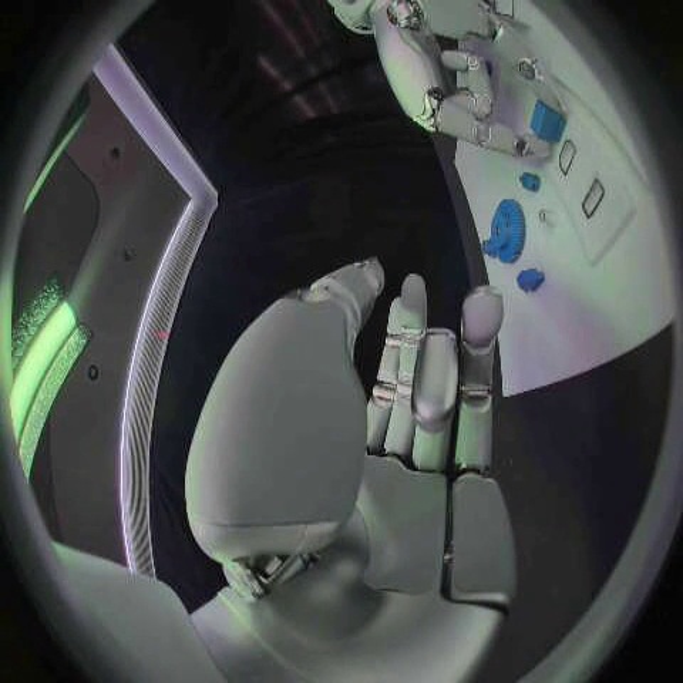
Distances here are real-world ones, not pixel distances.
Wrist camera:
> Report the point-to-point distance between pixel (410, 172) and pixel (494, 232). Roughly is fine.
89 cm
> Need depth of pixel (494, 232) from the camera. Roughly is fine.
18 cm
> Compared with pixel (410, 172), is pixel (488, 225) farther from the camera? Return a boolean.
false
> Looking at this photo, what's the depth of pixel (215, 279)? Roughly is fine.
103 cm
